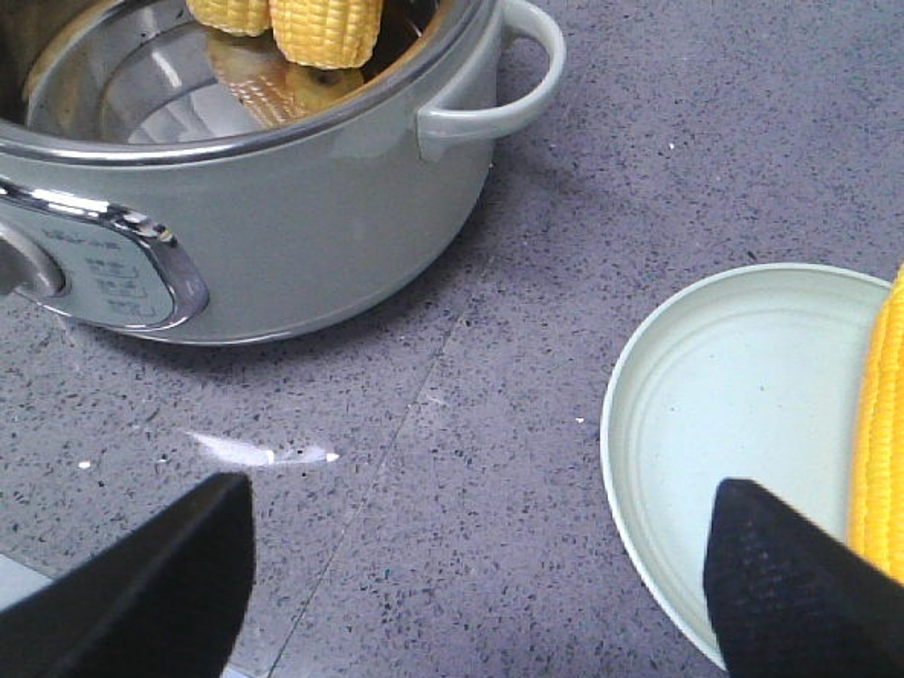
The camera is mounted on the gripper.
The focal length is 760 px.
In the photo, the cream plate is found to the right of the gripper.
From the viewpoint of this photo, the cream plate is 35.4 centimeters away.
